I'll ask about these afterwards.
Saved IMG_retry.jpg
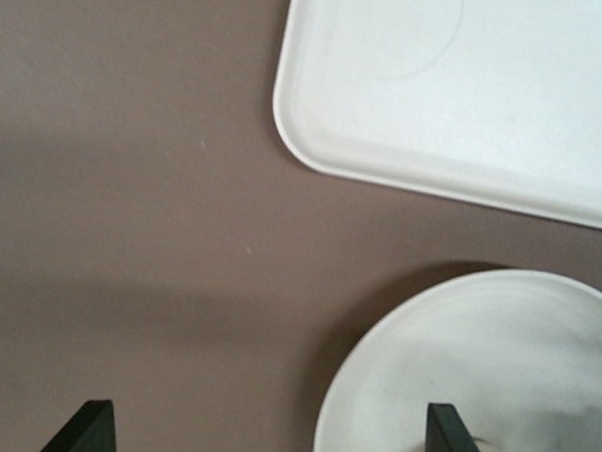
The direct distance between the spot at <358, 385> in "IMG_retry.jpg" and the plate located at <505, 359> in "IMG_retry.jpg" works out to 3.4 in.
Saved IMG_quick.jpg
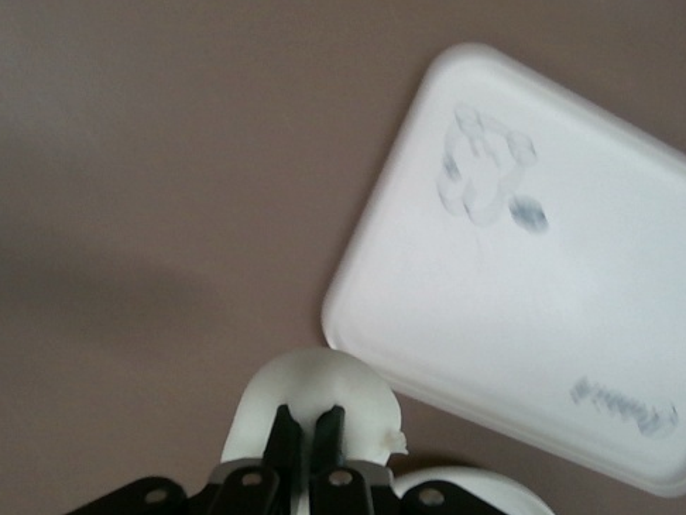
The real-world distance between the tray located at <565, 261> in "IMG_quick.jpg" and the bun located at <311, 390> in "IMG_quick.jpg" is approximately 10.5 in.
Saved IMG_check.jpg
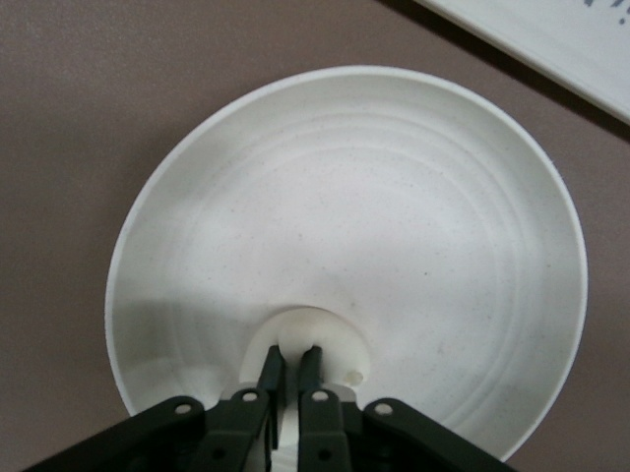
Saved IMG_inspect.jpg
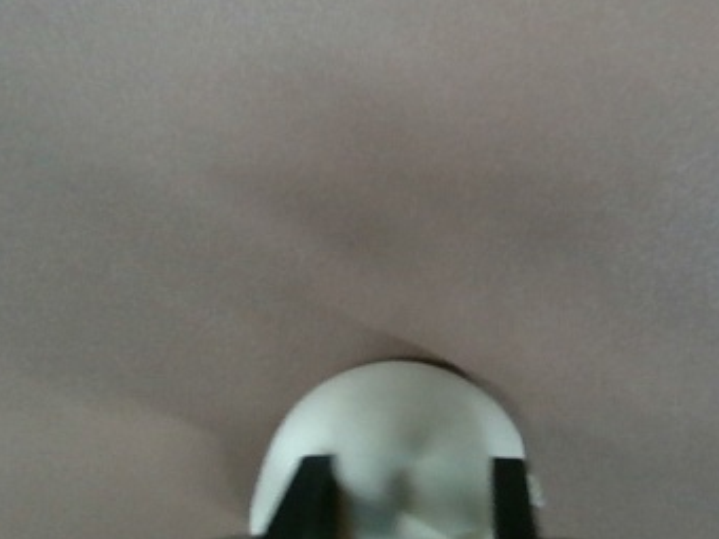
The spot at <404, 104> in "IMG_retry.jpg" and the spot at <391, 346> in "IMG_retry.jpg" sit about 5.1 in from each other.
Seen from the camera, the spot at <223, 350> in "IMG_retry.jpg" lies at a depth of 11.4 in.
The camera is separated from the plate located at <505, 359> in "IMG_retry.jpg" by 11.6 in.
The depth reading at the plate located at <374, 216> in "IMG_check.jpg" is 6.5 in.
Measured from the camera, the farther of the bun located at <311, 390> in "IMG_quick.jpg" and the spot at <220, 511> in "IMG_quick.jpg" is the bun located at <311, 390> in "IMG_quick.jpg".
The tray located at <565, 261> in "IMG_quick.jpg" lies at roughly 14.6 in from the camera.
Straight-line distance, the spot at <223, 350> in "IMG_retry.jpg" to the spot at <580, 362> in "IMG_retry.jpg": 7.9 in.
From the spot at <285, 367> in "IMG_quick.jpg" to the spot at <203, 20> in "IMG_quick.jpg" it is 9.7 in.
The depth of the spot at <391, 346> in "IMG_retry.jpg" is 11.4 in.
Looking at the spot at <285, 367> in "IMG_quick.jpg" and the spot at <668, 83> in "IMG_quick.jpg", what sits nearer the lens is the spot at <285, 367> in "IMG_quick.jpg".
